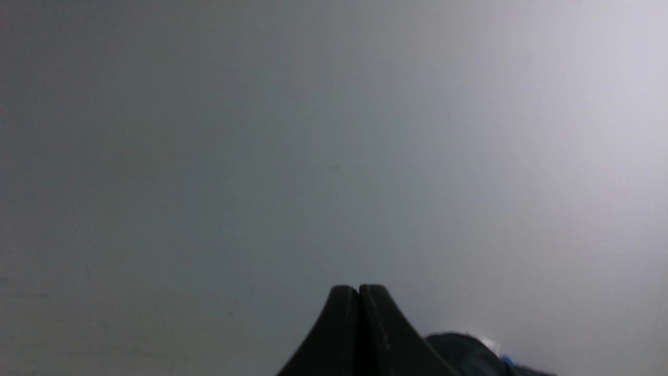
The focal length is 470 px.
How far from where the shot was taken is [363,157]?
0.385m

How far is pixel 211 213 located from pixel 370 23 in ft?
0.630

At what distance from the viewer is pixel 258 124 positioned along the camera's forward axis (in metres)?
0.366

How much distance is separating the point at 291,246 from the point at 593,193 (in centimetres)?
27.1

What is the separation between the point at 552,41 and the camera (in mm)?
387

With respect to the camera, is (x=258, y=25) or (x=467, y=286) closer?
(x=258, y=25)

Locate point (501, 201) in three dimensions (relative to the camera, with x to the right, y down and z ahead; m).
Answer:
(0.137, 0.004, 0.413)

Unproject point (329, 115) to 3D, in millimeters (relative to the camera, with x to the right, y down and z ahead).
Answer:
(-12, -64, 373)

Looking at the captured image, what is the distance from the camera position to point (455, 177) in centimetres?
40.2

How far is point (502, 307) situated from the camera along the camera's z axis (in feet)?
1.438

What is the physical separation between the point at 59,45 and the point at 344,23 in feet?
0.669

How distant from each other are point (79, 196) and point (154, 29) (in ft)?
0.446

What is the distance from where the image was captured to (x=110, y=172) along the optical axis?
35.7 centimetres

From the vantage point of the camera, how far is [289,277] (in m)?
0.394

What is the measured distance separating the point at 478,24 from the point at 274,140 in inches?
7.28

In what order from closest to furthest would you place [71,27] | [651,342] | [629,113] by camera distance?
[71,27], [629,113], [651,342]

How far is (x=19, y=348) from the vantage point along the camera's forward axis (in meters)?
0.371

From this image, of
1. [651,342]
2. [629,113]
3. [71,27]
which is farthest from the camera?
[651,342]

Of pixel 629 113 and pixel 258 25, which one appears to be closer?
pixel 258 25

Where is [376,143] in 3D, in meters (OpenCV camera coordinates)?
(0.026, -0.043, 0.385)

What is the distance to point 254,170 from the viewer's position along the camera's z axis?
0.373 metres

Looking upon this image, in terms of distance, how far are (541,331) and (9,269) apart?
457mm
